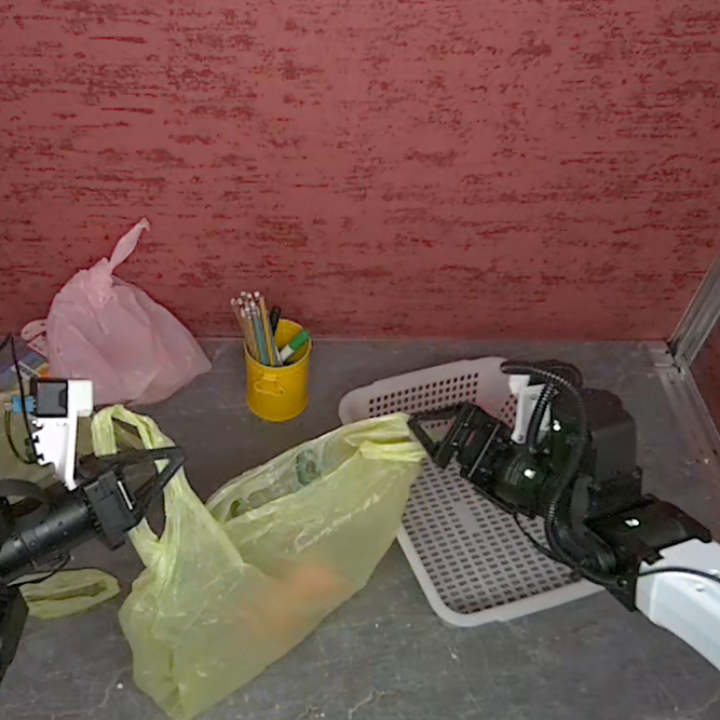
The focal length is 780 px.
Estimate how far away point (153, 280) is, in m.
1.180
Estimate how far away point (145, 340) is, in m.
1.057
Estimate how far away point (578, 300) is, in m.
1.195
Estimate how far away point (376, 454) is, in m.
0.780
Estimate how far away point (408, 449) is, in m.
0.778
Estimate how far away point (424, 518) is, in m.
1.028
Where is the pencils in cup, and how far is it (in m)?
(269, 335), 1.058 m
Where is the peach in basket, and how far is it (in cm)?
(269, 612), 77.1 cm
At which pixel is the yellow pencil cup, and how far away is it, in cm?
(271, 391), 107.8 cm
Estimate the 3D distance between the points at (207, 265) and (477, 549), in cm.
55.3
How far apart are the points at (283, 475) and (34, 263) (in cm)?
58.4
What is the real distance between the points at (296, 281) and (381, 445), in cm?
46.1
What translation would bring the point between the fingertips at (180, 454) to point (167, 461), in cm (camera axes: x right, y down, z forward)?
-1.1, 0.5, -0.6
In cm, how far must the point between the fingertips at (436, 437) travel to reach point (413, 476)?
5.4
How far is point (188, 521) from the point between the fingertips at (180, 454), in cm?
6.2
